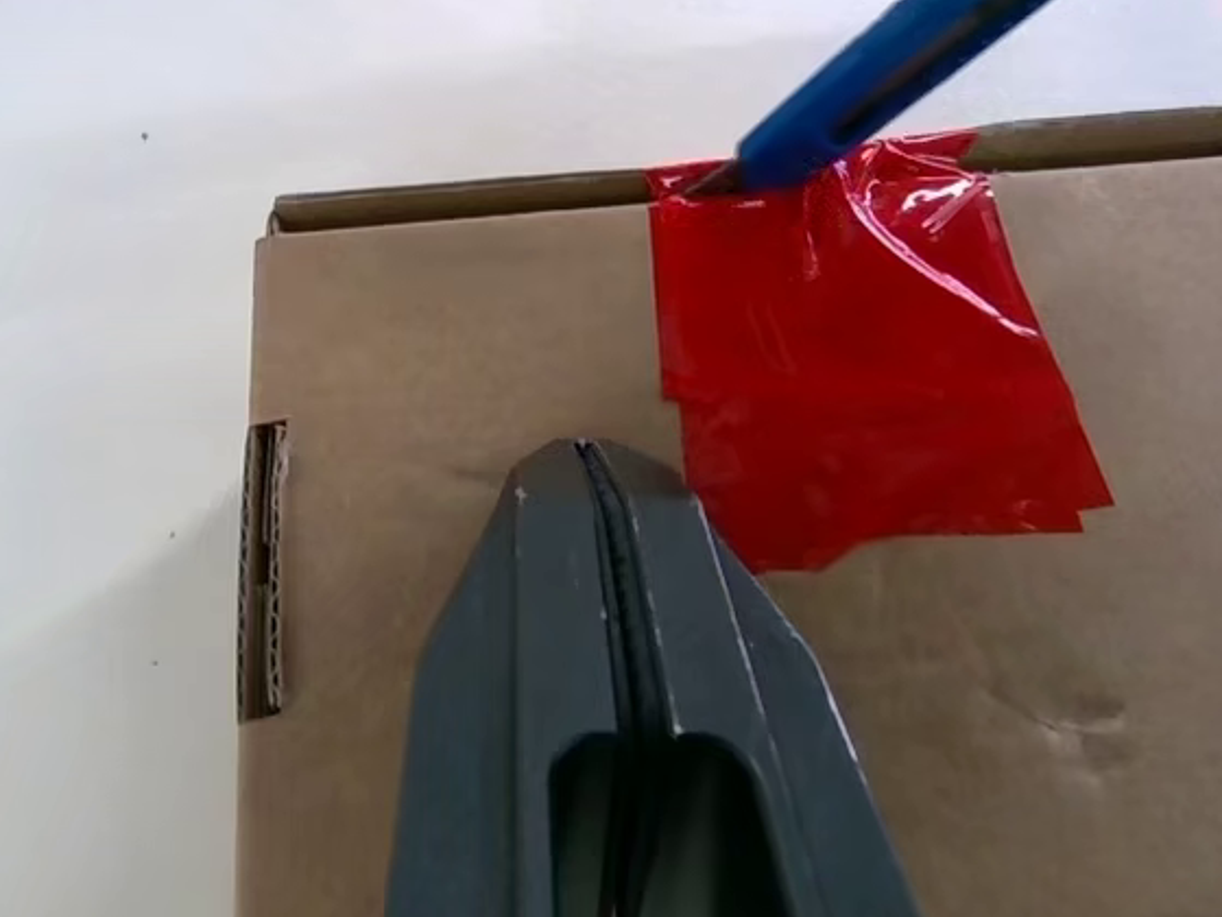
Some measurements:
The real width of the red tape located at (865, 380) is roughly 4.7 cm.
